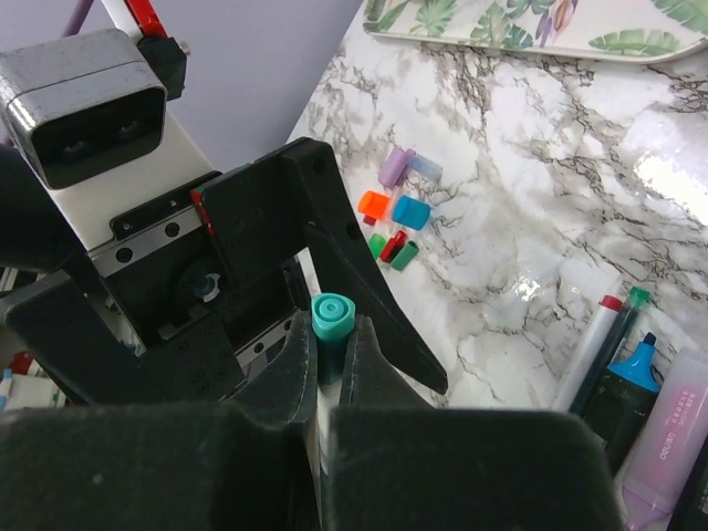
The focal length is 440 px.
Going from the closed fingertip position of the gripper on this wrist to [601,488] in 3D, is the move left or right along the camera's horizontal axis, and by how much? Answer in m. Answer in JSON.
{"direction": "right", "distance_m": 0.024}

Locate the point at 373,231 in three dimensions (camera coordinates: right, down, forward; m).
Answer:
(0.018, -0.039, 0.471)

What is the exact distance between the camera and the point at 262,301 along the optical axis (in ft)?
0.737

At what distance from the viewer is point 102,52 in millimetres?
126

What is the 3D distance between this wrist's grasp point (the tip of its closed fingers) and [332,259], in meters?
0.054

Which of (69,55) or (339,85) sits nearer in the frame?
(69,55)

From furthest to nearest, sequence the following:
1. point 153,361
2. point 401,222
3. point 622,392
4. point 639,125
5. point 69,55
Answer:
point 401,222 → point 639,125 → point 622,392 → point 153,361 → point 69,55

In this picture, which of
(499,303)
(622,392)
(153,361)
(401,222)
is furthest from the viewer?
(401,222)

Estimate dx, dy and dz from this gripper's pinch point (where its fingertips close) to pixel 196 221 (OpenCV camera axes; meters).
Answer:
(-0.059, -0.038, 0.028)

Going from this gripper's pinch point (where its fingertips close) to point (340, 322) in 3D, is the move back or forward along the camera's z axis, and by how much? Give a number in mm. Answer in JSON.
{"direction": "back", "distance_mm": 30}

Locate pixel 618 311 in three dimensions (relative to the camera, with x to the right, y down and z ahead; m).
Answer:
(0.151, 0.025, 0.248)

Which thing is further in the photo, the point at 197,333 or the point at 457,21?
the point at 457,21

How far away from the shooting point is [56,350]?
13.0cm

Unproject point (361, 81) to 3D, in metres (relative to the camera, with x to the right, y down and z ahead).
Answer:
(0.005, -0.245, 0.568)

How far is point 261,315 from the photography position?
22.7 centimetres

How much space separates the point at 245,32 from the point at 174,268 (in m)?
0.567

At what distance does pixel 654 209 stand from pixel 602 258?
3.9 cm

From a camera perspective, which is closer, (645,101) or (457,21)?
(645,101)

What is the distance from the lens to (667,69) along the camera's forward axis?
0.262 meters

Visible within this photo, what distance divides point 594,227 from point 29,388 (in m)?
2.373

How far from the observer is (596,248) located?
273 mm

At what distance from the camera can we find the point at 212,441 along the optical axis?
3.5 cm

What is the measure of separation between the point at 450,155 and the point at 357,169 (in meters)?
0.152

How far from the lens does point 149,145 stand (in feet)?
0.517

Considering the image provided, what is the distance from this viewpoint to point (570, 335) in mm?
275

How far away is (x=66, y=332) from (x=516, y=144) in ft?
1.062

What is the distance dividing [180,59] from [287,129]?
0.646 metres
